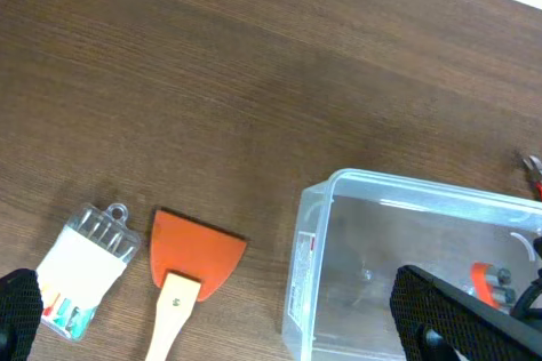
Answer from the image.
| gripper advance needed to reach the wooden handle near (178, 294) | 19.0 cm |
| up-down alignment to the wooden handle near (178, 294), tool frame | Down by 20.3 cm |
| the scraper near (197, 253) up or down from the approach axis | Down |
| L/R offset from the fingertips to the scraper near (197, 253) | Left by 2.2 cm |
